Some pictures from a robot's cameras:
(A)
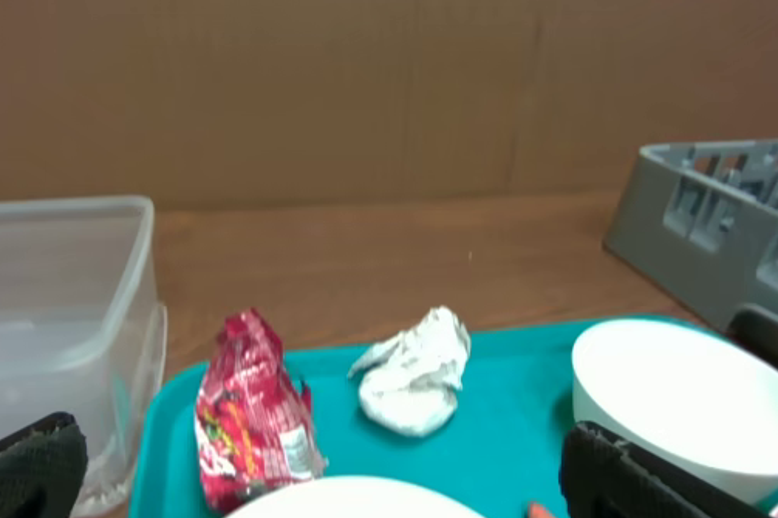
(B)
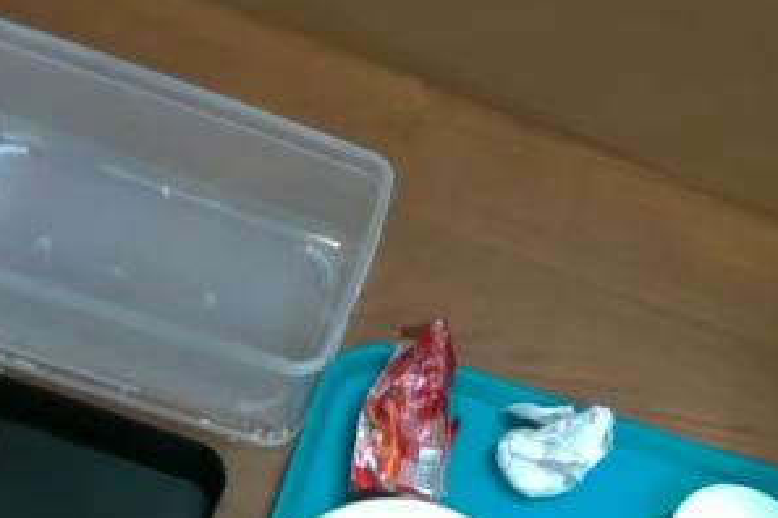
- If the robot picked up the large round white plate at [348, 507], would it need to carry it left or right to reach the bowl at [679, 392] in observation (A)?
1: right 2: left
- 1
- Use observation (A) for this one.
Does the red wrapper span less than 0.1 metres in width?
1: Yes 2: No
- 1
